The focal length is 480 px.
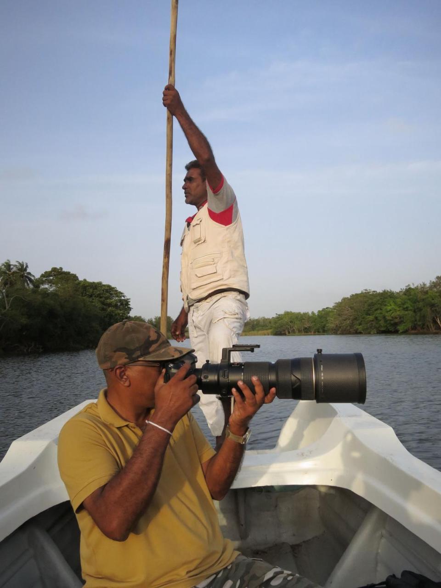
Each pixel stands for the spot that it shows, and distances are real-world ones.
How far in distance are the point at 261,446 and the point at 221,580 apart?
488 cm

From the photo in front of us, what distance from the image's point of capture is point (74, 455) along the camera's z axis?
1.38 meters

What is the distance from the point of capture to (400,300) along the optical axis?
52.9 meters

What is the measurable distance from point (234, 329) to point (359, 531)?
4.23 ft

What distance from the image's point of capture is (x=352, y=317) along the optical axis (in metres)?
58.1

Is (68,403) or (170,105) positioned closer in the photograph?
(170,105)

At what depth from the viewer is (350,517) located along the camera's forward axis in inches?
91.6

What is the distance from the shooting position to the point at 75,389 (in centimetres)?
1502

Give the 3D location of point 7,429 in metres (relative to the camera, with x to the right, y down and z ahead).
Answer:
(-4.16, 2.64, 9.45)

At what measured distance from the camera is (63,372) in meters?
20.5

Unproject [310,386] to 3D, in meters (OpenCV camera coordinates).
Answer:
(0.28, 0.29, 1.51)

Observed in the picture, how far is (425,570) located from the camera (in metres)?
1.74

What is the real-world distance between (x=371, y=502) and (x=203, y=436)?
2.48 feet

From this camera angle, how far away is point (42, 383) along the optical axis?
16.7 metres

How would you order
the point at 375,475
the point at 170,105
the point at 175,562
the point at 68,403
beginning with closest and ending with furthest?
the point at 175,562 < the point at 375,475 < the point at 170,105 < the point at 68,403

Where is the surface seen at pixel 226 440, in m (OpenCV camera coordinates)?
(0.02, 0.51, 1.69)

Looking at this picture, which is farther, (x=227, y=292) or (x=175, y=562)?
(x=227, y=292)

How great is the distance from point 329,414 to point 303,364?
1.40 metres

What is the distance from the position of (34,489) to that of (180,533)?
85 cm

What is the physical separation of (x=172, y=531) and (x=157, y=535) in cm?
5

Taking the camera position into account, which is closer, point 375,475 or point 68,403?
point 375,475

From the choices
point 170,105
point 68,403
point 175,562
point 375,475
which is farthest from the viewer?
point 68,403

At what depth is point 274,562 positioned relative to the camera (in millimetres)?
2418
